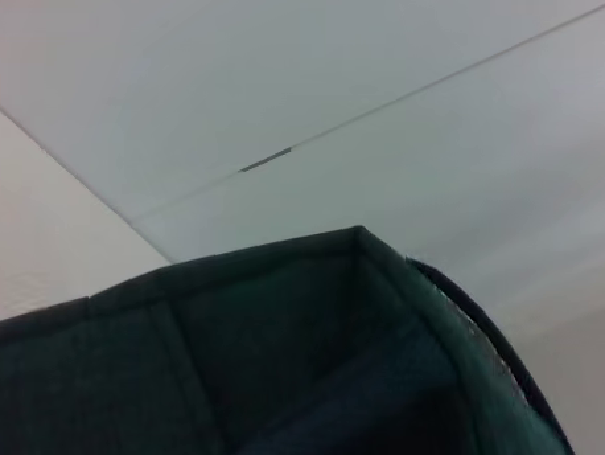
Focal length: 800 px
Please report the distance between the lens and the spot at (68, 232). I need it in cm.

Approximately 50.7 cm.

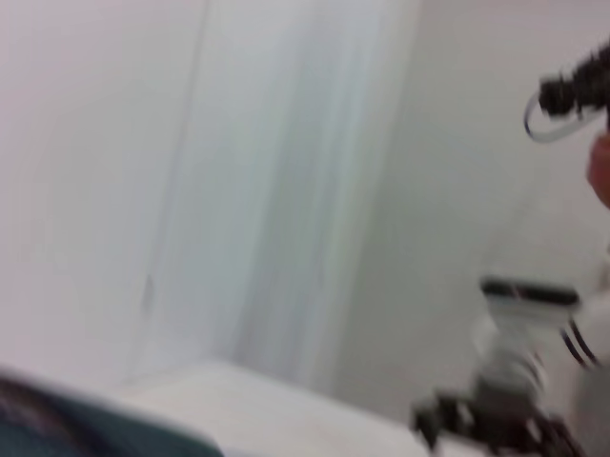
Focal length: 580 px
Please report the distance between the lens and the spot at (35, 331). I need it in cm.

Approximately 61.3 cm.

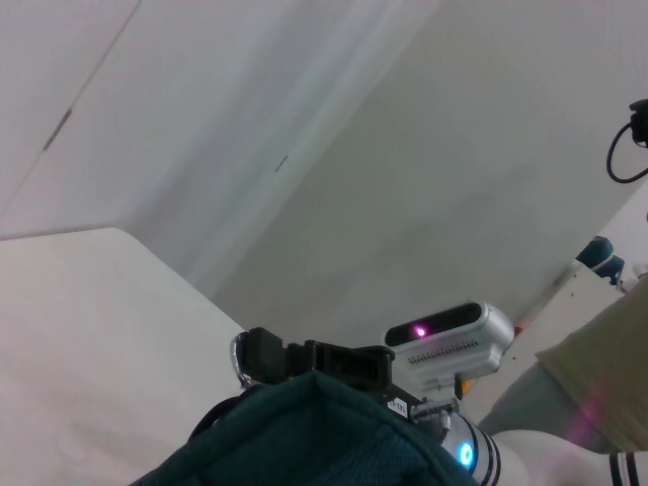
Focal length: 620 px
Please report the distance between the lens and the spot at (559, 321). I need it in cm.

Approximately 161.4 cm.

